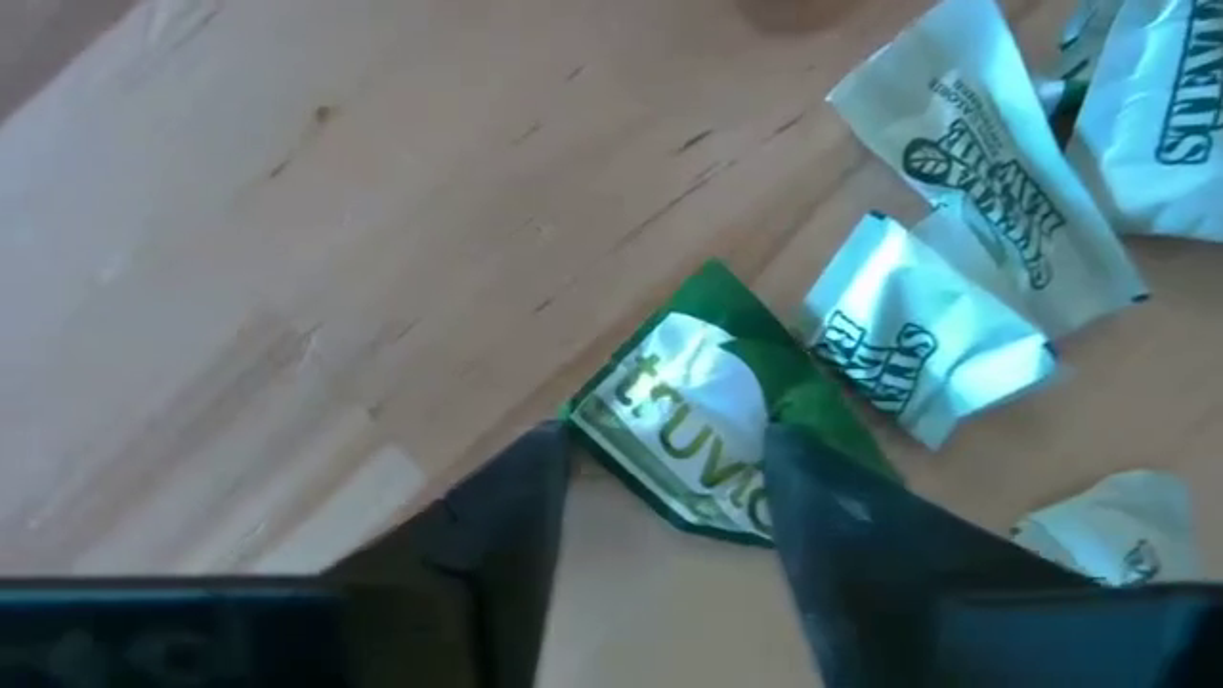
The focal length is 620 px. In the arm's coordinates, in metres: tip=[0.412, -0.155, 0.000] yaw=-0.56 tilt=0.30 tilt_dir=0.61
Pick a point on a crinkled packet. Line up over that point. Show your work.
Crinkled packet: pixel (937, 104)
Spot straight below the gripper: (673, 458)
Gap right in the picture ≈ 0.042 m
Gap up in the picture ≈ 0.059 m
Picture right, in the arm's axes = (cos(yaw), sin(yaw)) = (cos(-0.56), sin(-0.56)) = (0.847, -0.531)
Picture up, in the arm's axes = (-sin(yaw), cos(yaw)) = (0.531, 0.847)
Move = gap right * picture right + gap up * picture up = 0.042 * (0.847, -0.531) + 0.059 * (0.531, 0.847) = (0.067, 0.028) m
New position = tip + move = (0.412, -0.155) + (0.067, 0.028) = (0.479, -0.127) m
Length of the move = sqrt(0.067^2 + 0.028^2) = 0.073 m
Lined up before moving (within 0.02 m)? 0.073 >= 0.02, so no
